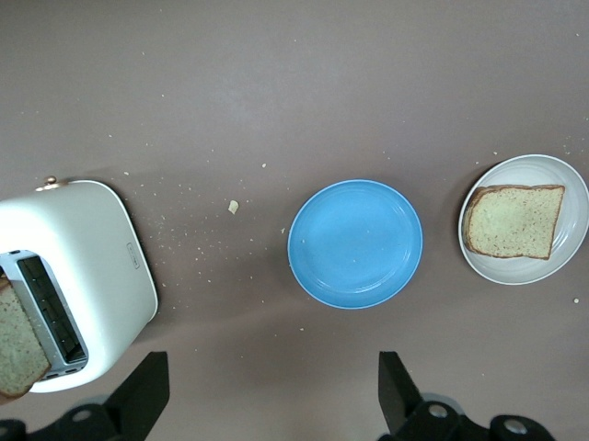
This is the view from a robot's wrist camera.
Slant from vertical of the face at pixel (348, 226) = 89 deg
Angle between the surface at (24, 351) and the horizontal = 88 deg
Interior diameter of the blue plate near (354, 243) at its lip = 18.6 centimeters
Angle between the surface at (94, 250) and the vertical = 1 deg
